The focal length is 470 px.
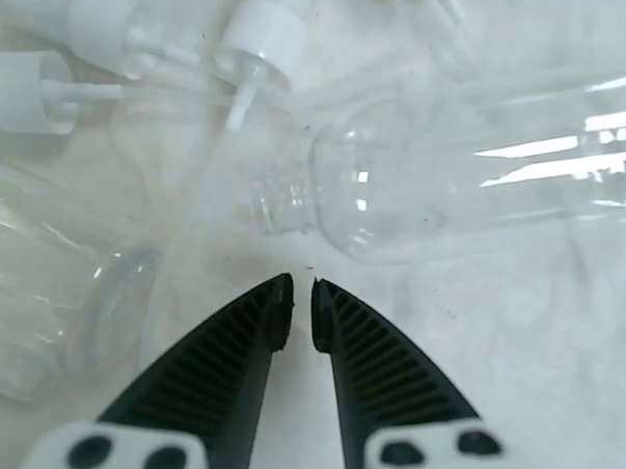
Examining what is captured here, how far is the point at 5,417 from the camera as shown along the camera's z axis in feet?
0.491

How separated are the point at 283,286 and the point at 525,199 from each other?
79 millimetres

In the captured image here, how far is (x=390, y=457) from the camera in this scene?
2.90 inches

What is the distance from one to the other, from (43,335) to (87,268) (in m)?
0.025

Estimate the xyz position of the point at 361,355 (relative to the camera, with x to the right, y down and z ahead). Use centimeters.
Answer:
(1.1, 2.7, 10.3)

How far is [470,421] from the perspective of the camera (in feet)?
0.266

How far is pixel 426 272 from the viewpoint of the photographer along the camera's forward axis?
0.146 meters

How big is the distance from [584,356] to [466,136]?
76 mm

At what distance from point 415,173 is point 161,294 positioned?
0.290 ft

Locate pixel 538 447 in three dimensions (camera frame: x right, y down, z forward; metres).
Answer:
(0.069, 0.065, 0.141)

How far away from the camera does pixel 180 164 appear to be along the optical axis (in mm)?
151

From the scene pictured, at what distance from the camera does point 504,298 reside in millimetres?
143

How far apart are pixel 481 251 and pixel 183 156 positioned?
0.325ft

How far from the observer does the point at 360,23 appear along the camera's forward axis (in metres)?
0.153

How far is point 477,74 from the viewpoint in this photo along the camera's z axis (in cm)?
14.9

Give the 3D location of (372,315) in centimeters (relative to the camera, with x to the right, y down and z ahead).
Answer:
(1.5, 2.0, 11.6)

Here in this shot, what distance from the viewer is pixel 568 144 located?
0.471ft

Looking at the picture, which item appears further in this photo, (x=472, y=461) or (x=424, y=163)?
(x=424, y=163)

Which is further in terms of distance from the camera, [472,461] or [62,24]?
[62,24]

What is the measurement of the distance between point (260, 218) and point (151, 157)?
4.0 cm
